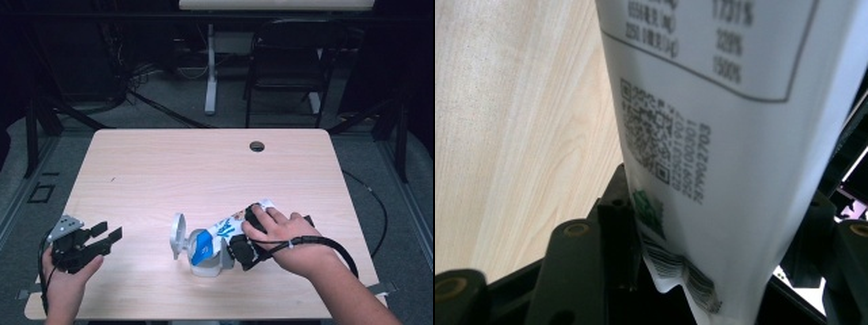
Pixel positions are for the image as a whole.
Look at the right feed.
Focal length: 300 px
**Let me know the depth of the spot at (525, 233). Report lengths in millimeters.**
281 millimeters.

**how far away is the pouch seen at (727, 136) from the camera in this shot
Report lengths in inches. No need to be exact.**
I'd say 2 inches.

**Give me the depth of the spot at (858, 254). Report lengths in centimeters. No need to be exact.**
6 centimeters.

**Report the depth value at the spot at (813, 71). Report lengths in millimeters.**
Somewhere near 40 millimeters.

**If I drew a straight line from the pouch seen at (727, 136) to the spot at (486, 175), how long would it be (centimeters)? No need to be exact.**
That's roughly 21 centimeters.

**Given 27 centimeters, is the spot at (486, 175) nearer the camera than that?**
Yes

